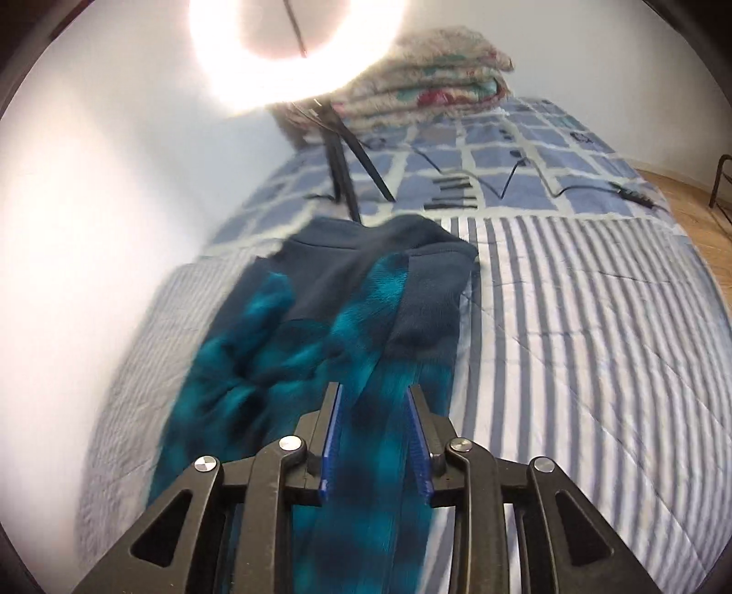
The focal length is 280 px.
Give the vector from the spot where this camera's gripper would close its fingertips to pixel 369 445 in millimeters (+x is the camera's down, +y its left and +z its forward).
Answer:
(52, -1, 48)

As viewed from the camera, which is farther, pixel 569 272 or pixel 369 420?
pixel 569 272

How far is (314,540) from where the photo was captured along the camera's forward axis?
0.456 feet

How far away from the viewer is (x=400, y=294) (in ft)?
0.809

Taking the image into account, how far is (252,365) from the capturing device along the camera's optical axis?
27.5 cm

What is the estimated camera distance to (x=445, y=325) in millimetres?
227

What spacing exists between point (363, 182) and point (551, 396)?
19.58 inches

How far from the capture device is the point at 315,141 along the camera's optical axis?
2.873ft

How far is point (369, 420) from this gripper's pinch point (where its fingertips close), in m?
0.070

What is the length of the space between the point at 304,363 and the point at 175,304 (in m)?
0.340

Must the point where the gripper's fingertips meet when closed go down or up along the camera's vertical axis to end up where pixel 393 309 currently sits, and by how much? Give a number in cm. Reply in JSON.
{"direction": "up", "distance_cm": 4.1}

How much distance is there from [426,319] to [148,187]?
2.217 feet

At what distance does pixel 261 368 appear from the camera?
0.271 m

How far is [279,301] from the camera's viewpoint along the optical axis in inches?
12.52

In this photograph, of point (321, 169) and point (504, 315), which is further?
point (321, 169)

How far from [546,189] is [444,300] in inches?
12.71

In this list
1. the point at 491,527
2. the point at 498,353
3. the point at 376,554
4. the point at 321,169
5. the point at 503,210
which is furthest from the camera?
the point at 321,169

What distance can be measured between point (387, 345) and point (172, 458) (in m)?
0.251

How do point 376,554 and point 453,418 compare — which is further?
point 453,418

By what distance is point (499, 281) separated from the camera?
26.4cm

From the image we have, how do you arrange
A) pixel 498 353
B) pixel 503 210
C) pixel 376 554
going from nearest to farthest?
pixel 376 554 → pixel 498 353 → pixel 503 210

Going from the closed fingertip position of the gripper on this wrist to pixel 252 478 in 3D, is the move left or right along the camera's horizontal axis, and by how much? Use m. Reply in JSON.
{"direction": "left", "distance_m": 0.031}

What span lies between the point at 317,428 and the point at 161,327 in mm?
471

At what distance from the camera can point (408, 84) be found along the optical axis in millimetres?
650

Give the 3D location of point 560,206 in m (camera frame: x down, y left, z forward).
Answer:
(-0.163, -0.288, 0.327)

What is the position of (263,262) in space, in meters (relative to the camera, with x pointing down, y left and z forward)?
(-0.077, 0.151, 0.390)

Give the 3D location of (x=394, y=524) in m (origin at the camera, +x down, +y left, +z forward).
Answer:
(0.135, -0.018, 0.145)
